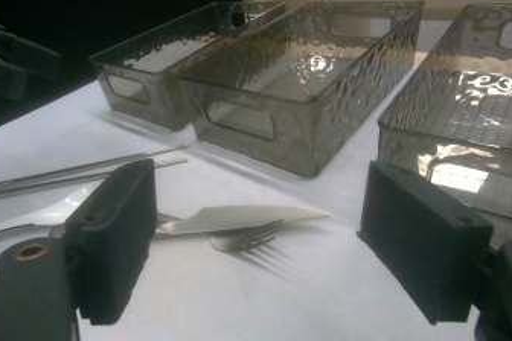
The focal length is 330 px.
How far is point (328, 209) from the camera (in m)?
0.260
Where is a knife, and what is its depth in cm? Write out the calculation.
Pixel: (230, 216)
Endpoints: (164, 223), (322, 210)
Apparent size = √((322 − 164)² + (223 − 210)²) = 159 px
True size ≈ 12.9 cm
Depth = focal length × true size ÷ apparent size = 330 × 12.9 ÷ 159 = 26.8 cm
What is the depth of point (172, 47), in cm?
53.6
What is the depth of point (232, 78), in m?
0.395
